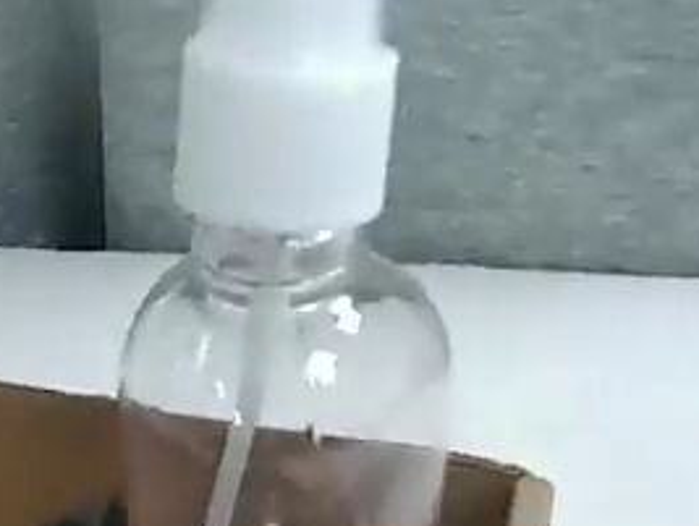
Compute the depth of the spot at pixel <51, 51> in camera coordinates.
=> 360 mm
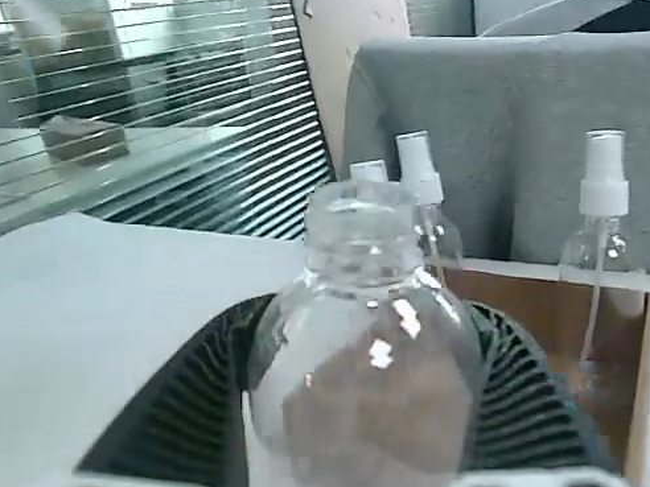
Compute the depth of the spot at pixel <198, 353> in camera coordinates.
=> 106 mm
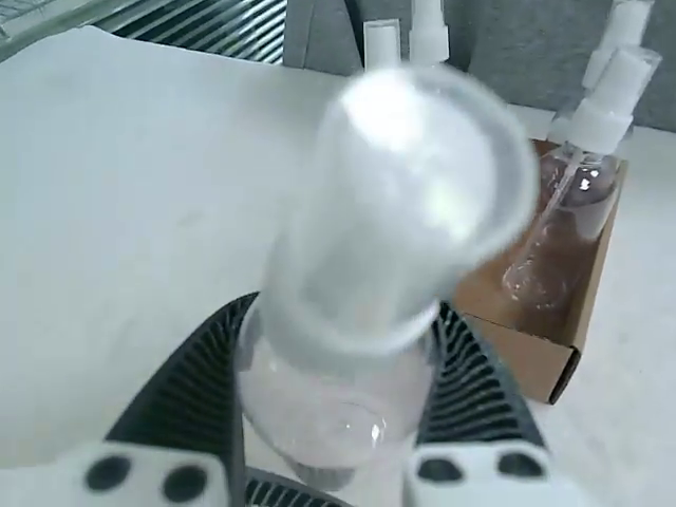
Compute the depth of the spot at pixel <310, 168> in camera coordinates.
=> 436 mm
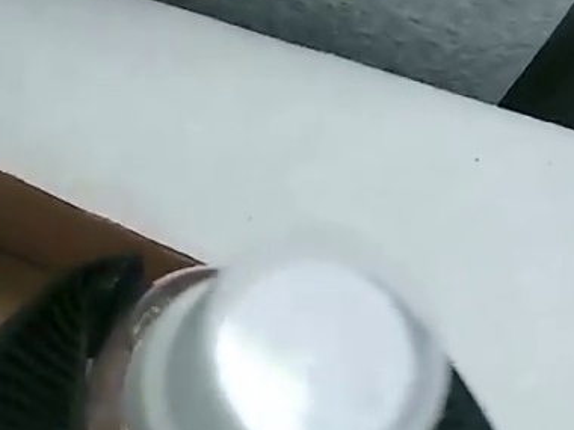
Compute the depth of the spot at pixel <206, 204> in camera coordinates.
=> 265 mm
